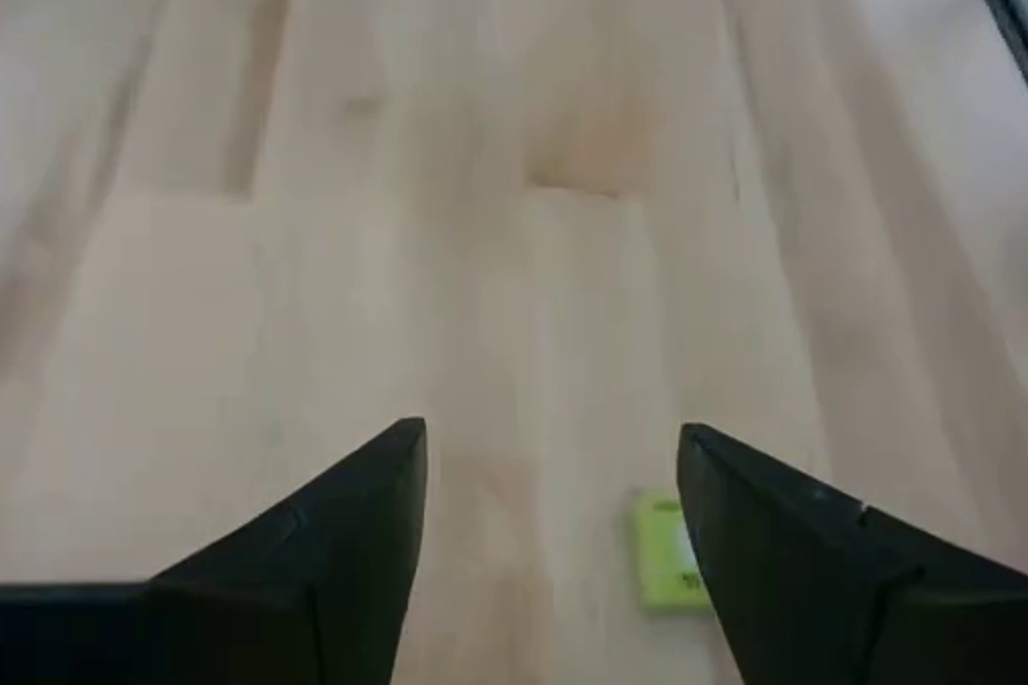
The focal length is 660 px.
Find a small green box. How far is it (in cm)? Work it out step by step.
Pixel: (663, 552)
Endpoints: (656, 491), (676, 613)
Size in the image = √((676 - 656)² + (613 - 491)²) = 124 px
Actual size ≈ 3.1 cm
Distance from the camera = focal length × actual size / size in the image = 660 × 3.1 / 124 = 16.5 cm
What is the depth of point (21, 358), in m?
0.17
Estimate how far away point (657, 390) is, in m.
0.20
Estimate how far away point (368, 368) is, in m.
0.19
